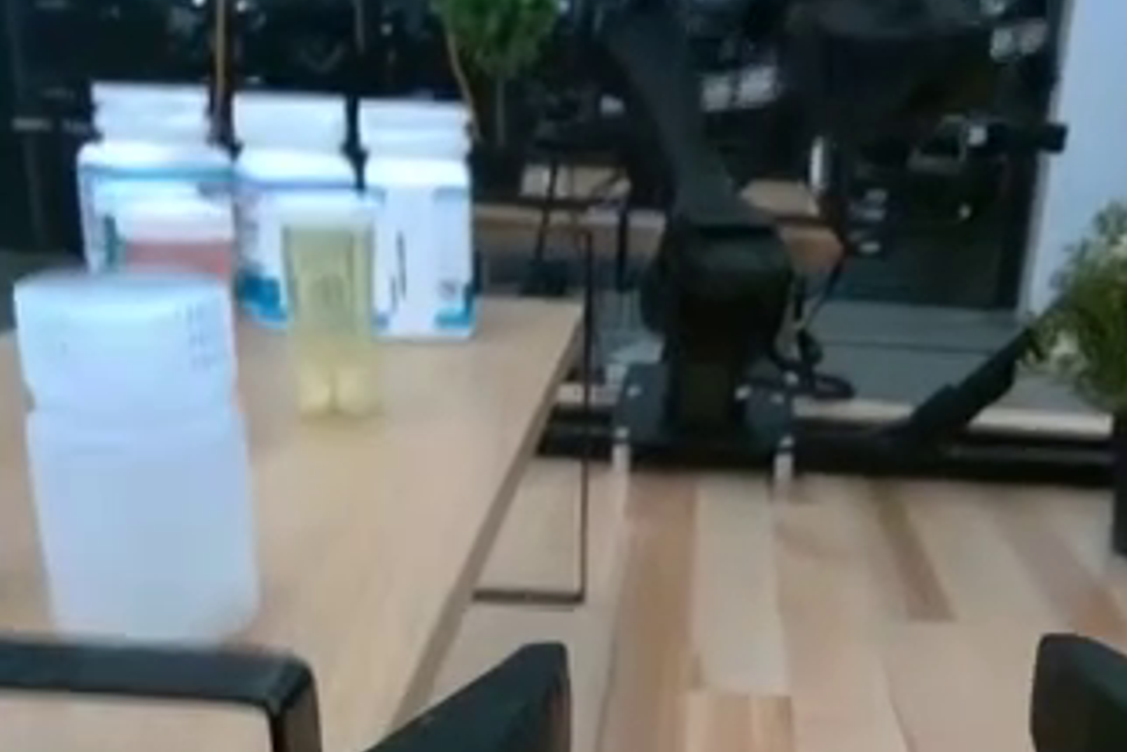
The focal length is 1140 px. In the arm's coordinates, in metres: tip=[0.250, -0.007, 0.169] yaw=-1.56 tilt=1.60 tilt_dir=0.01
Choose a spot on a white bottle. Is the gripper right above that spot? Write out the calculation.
White bottle: at (138, 445)
Going straight down, the gripper lands: below the image
Offset right in the image ≈ -0.096 m
Offset up in the image ≈ 0.069 m
Image right, in the arm's axes = (cos(yaw), sin(yaw)) = (cos(-1.56), sin(-1.56)) = (0.011, -1.000)
Image up, in the arm's axes = (-sin(yaw), cos(yaw)) = (1.000, 0.011)
Move = offset right × image right + offset up × image up = -0.096 × (0.011, -1.000) + 0.069 × (1.000, 0.011) = (0.068, 0.097) m
Goal = tip + move = (0.250, -0.007) + (0.068, 0.097) = (0.318, 0.090) m
Length of the move = √(0.068² + 0.097²) = 0.118 m
Lined up (within 0.02 m)? 0.118 ≥ 0.02, so no
